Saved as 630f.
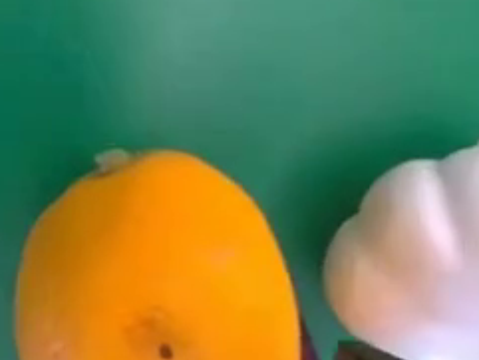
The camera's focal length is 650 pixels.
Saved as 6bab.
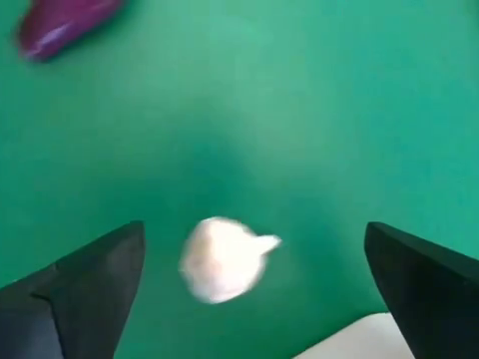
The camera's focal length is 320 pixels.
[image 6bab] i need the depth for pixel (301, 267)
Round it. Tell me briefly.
Pixel (301, 267) sits 15 cm from the camera.
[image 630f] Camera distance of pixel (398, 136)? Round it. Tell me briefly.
Pixel (398, 136) sits 16 cm from the camera.
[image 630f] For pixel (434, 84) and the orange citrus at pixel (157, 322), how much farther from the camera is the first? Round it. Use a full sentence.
The front-to-back separation from the orange citrus at pixel (157, 322) back to pixel (434, 84) is 7 cm.
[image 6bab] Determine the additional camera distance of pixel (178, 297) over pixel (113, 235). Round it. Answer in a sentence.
The distance from the camera to pixel (178, 297) minus the distance to pixel (113, 235) comes out to 5 cm.
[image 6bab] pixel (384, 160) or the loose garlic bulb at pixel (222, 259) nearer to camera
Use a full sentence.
Of the loose garlic bulb at pixel (222, 259) and pixel (384, 160), the one nearer the lens is the loose garlic bulb at pixel (222, 259).
